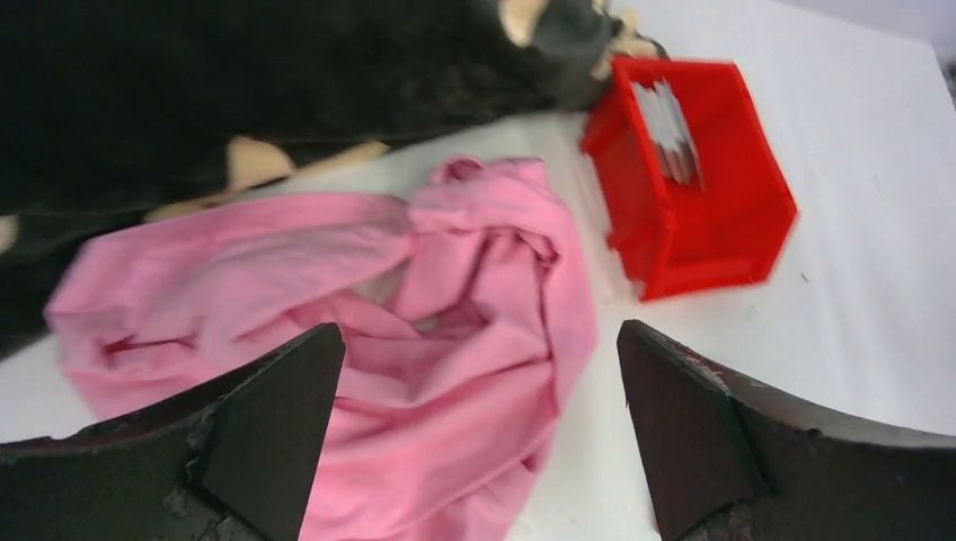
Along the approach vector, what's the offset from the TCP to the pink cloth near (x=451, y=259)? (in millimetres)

120 millimetres

